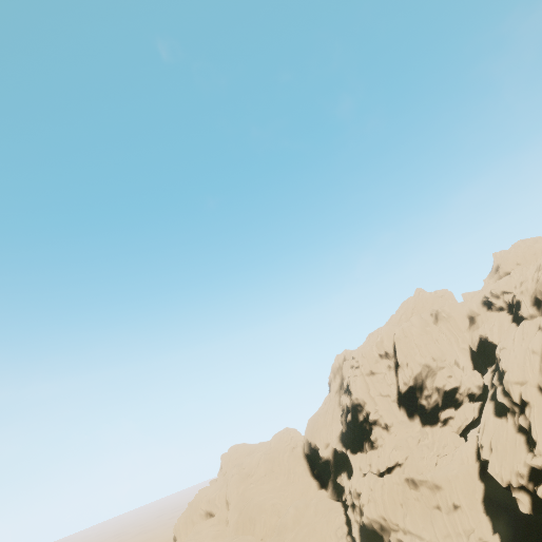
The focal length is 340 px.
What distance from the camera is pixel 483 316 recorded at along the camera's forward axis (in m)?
65.5

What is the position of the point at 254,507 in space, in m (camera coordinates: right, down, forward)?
(-3.38, 50.48, 69.84)

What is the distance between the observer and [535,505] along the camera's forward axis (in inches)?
1474

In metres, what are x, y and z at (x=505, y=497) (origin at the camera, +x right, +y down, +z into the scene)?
(30.82, 29.86, 43.65)

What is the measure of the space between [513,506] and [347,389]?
2829 centimetres

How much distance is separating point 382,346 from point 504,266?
34723 millimetres

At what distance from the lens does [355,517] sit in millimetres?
56096

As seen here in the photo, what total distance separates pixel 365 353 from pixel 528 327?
24825 mm

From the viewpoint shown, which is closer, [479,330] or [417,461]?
[417,461]

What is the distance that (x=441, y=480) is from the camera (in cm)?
4824

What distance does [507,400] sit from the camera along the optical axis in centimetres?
4703

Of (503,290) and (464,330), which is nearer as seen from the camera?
(503,290)

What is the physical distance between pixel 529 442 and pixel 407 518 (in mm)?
20420

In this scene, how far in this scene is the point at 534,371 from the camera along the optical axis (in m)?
44.4

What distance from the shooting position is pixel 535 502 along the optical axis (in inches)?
1479

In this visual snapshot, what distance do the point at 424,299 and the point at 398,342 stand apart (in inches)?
924

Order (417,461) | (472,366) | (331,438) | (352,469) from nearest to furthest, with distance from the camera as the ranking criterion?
(417,461), (352,469), (472,366), (331,438)

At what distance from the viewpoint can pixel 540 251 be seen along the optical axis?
211 ft

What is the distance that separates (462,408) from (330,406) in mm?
28697

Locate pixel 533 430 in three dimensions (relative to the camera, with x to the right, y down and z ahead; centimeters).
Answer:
(3137, 1929, 4009)

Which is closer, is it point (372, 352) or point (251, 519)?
point (372, 352)

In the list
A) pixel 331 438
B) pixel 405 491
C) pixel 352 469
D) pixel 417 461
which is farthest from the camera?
pixel 331 438

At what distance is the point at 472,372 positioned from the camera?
6277 cm
